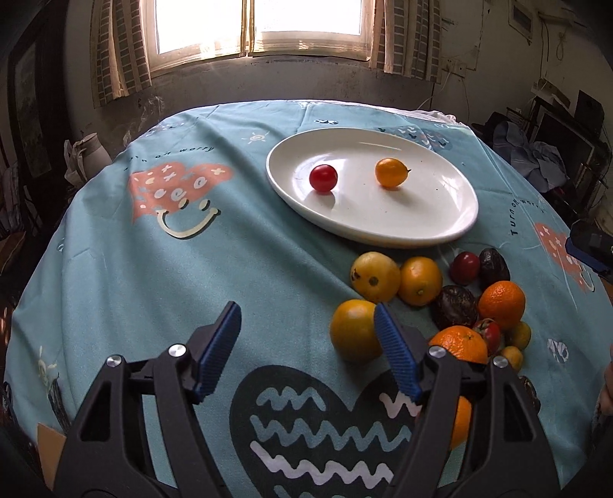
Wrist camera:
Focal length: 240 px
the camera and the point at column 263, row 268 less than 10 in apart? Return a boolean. true
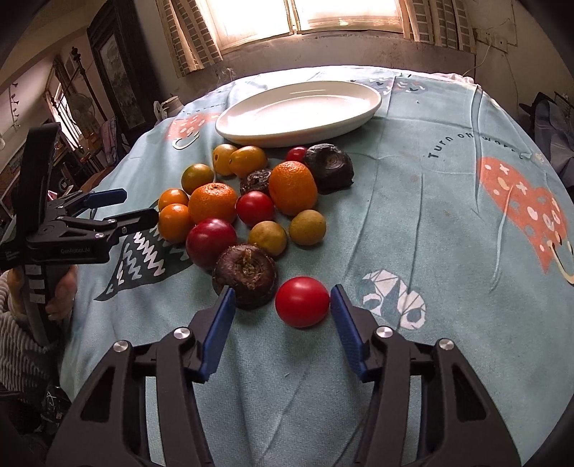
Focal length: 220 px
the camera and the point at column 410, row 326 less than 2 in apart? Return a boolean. false
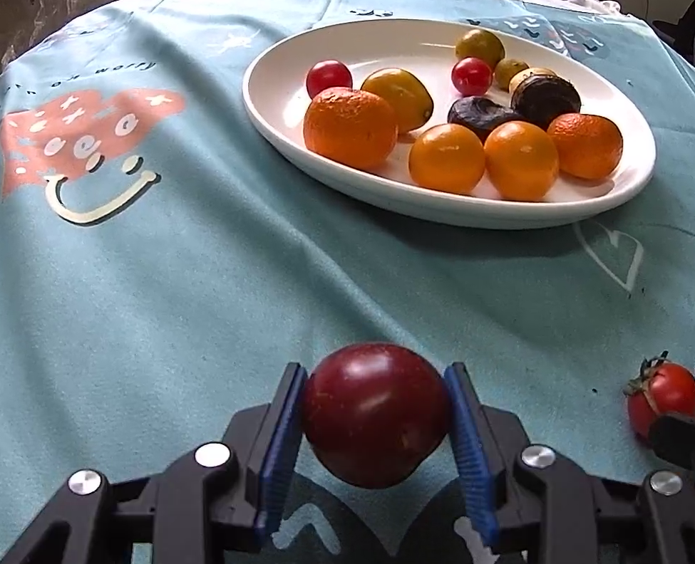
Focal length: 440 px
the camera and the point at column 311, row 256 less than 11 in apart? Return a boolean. true
